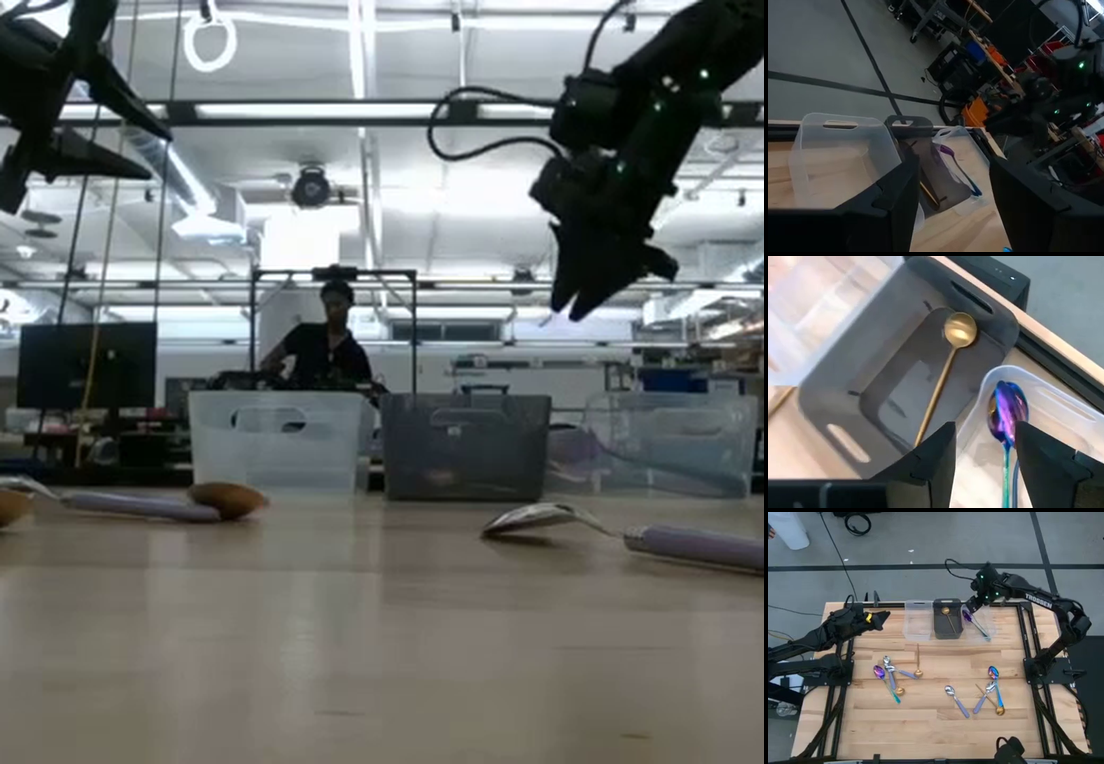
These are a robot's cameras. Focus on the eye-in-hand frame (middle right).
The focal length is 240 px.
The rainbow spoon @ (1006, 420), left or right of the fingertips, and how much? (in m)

right by 0.028 m

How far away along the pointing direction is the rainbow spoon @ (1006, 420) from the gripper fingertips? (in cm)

10.2 cm

